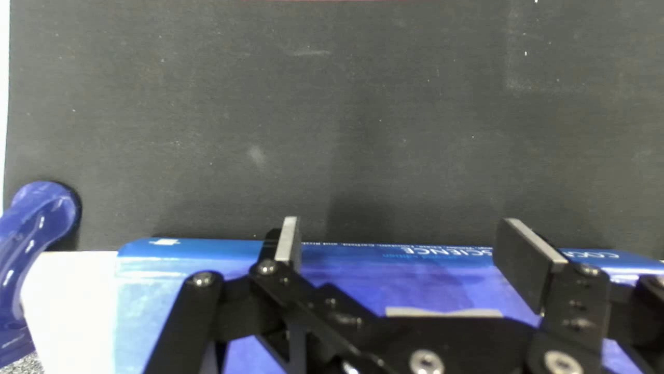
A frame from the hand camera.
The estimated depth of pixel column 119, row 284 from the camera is 161 mm.
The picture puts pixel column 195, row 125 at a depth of 195 mm.
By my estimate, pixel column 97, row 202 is 191 mm from the camera.
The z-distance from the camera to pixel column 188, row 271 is 165 mm.
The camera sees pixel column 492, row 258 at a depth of 180 mm.
